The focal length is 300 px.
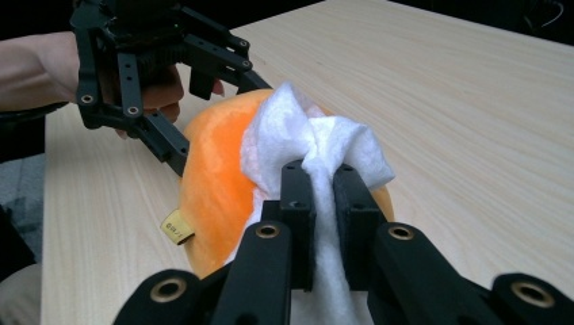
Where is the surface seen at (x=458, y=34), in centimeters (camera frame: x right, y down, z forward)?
(25.1, -18.7, 42.8)

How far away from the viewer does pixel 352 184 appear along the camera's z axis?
8.7cm

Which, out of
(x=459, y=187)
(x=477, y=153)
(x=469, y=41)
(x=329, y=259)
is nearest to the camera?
(x=329, y=259)

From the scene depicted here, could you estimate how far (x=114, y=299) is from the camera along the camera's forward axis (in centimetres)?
19.2

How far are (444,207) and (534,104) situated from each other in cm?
17.7

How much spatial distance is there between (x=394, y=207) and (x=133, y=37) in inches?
8.36

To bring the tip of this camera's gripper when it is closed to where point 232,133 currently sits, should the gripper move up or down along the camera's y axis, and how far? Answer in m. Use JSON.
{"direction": "up", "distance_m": 0.020}

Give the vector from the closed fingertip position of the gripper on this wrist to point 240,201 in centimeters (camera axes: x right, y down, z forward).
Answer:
(-2.7, 0.9, 0.5)

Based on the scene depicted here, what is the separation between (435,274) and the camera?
0.055m

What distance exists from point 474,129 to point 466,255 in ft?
0.458

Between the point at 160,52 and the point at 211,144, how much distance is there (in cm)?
10.3

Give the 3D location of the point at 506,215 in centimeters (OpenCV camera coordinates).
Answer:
(15.5, 3.8, 20.6)

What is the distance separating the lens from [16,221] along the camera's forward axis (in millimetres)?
1150

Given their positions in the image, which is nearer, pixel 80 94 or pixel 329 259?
pixel 329 259

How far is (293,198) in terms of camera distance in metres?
0.078

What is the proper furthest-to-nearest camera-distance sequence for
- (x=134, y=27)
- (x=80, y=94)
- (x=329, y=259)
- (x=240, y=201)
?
(x=134, y=27), (x=80, y=94), (x=240, y=201), (x=329, y=259)

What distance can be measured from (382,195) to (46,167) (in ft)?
1.106

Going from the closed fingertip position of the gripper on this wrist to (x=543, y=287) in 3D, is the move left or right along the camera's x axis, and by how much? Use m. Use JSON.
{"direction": "right", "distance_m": 0.038}

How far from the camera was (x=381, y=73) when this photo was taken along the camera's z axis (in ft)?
1.209

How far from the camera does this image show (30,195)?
1247 mm

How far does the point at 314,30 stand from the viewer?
497mm

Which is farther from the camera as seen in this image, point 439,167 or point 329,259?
point 439,167

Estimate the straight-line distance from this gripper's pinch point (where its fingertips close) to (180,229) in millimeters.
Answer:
62

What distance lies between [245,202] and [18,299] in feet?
1.041

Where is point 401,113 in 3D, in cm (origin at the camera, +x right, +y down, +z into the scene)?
(11.9, -5.1, 30.4)

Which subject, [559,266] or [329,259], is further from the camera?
[559,266]

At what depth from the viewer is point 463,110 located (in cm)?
29.7
